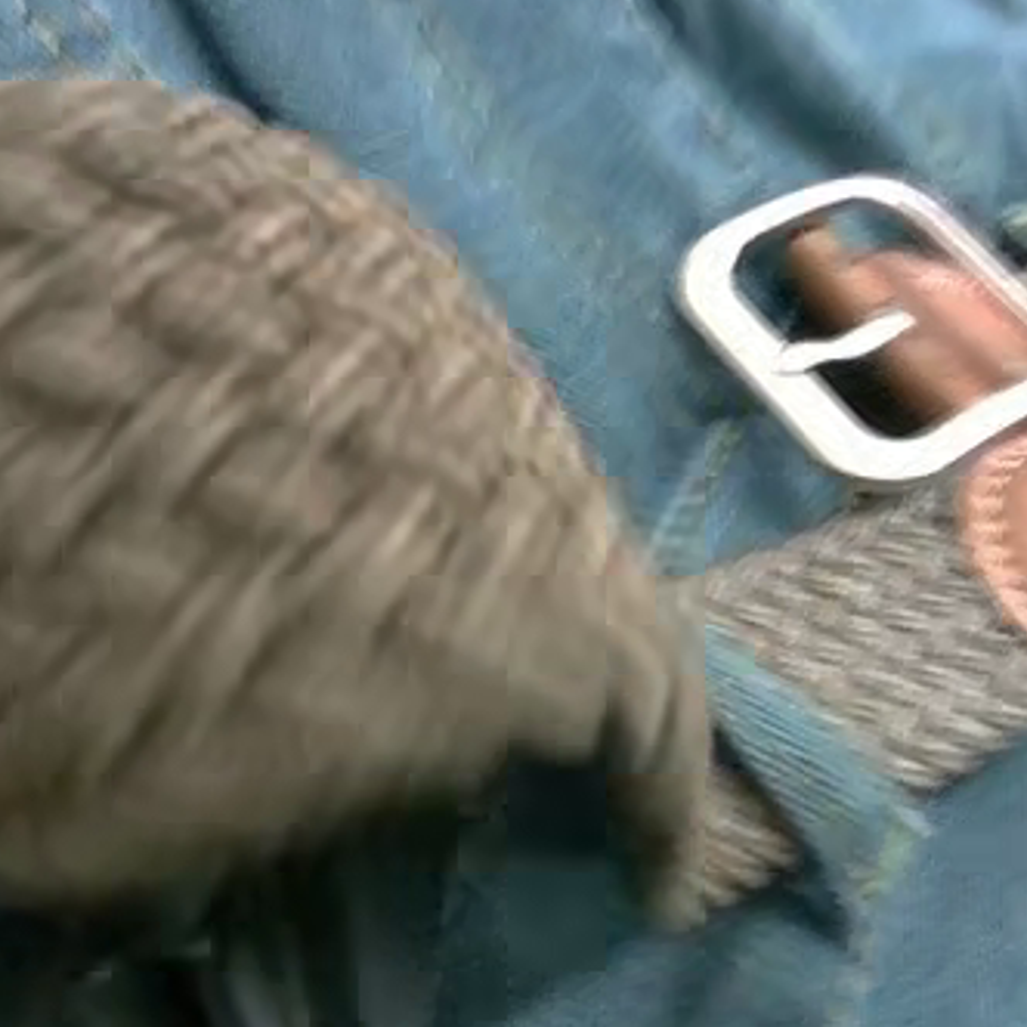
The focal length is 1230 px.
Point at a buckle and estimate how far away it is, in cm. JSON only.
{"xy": [880, 462], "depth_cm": 14.8}
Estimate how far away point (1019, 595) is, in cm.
14.3
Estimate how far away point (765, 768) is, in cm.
11.4
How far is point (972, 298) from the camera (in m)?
0.17
